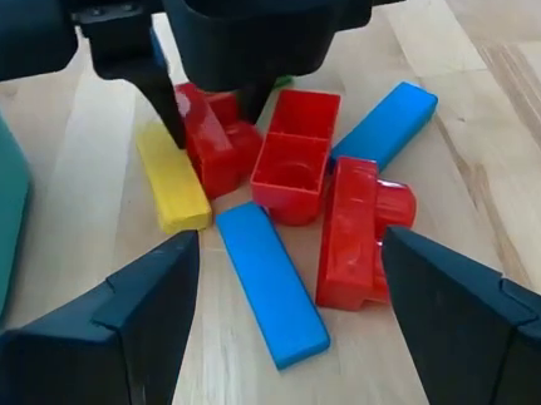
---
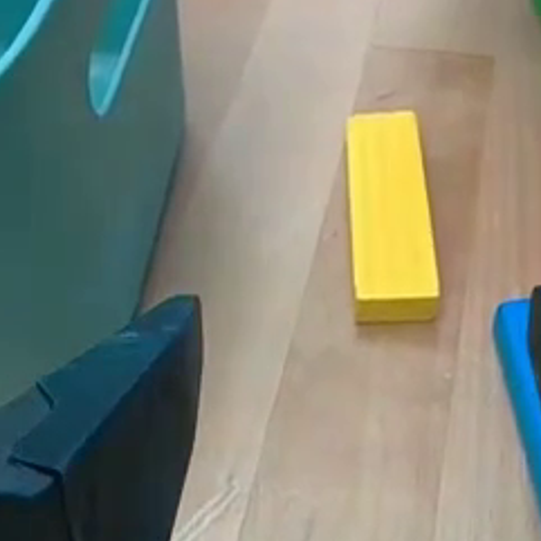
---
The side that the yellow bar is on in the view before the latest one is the left.
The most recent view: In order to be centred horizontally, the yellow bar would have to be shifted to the left.
